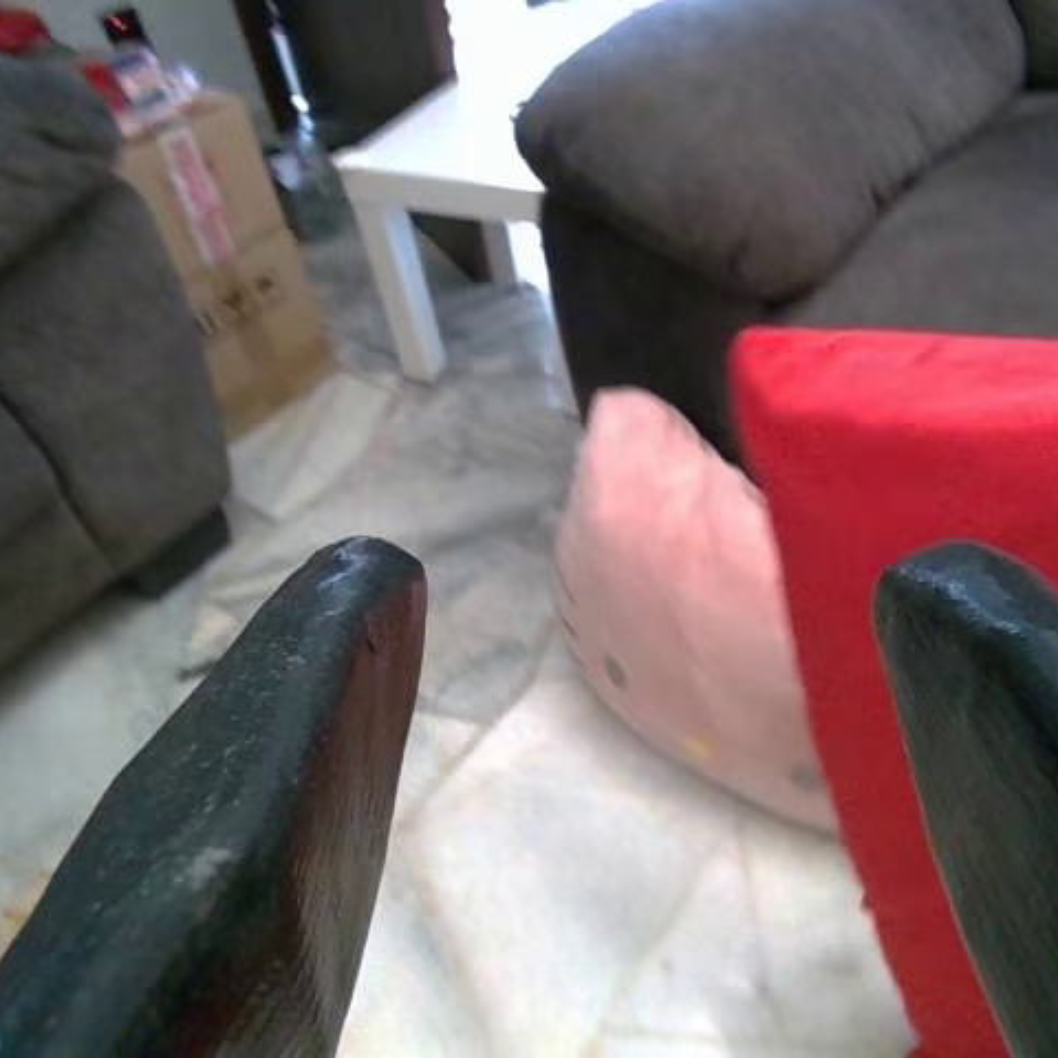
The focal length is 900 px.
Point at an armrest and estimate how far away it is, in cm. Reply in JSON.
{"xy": [739, 133], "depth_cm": 62.1}
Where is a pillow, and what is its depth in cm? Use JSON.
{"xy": [664, 549], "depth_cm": 70.5}
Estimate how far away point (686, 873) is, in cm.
79.5
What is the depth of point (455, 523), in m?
1.126
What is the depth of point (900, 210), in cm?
70.8
